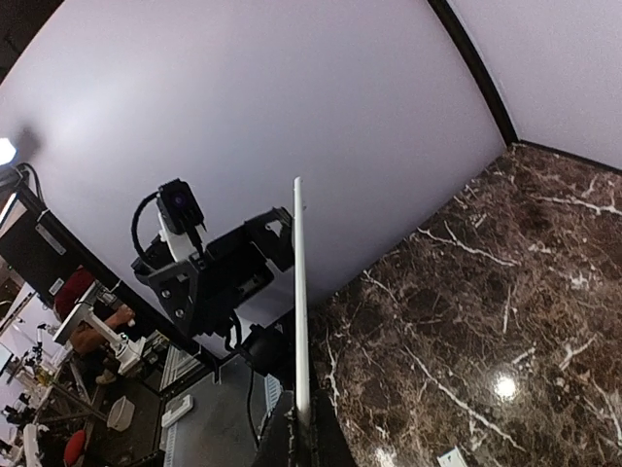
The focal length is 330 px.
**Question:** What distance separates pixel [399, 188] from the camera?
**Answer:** 76 centimeters

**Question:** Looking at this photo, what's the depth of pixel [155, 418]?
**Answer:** 226 centimeters

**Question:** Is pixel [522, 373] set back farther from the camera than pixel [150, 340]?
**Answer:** Nope

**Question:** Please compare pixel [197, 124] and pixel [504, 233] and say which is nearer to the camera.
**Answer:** Pixel [504, 233]

